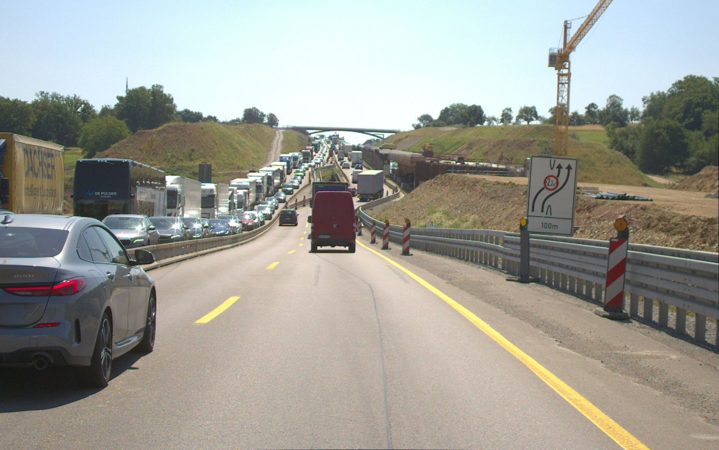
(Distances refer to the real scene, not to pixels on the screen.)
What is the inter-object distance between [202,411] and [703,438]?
11.9ft

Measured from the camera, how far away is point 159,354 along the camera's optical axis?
42.6ft

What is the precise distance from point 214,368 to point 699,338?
7.23 m

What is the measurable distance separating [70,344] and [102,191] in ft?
155

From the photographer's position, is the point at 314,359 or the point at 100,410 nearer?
the point at 100,410

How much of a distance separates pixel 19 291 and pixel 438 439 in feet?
10.1

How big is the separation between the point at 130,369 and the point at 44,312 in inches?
119

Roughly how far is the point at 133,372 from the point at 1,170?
23.6 m

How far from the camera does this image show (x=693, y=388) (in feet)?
37.2

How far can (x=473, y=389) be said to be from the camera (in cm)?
1076

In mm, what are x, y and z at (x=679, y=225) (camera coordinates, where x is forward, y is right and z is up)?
(48098, 12066, -172)

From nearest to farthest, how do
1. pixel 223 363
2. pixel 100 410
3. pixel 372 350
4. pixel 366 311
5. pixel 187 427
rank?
1. pixel 187 427
2. pixel 100 410
3. pixel 223 363
4. pixel 372 350
5. pixel 366 311

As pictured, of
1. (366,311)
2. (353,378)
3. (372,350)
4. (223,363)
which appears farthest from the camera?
(366,311)

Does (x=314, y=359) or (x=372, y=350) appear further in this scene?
(x=372, y=350)

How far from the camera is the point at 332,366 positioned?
12248mm

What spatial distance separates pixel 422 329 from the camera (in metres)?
16.1

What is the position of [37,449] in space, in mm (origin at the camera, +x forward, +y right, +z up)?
(7963, -1983, -1409)

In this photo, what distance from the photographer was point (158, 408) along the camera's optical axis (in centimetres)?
961

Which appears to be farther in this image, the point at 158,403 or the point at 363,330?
the point at 363,330

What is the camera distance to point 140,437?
831 centimetres

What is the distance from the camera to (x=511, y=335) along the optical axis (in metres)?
15.8

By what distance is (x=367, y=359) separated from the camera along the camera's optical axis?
12677 millimetres

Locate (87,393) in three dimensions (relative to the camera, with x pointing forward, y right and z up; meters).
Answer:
(9.52, -2.00, -1.27)
